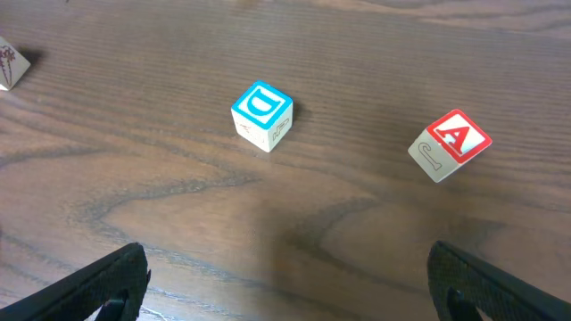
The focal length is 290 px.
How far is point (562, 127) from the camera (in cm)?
20.7
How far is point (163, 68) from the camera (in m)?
0.234
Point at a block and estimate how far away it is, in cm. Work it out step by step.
Pixel: (452, 139)
Endpoints: (433, 123), (463, 164)
Apparent size = sqrt((463 - 433)**2 + (164 - 123)**2) = 51 px
Real size ~ 3.0 cm
Depth = focal length * real size / apparent size = 290 * 3.0 / 51 = 17.1 cm
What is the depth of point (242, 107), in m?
0.180
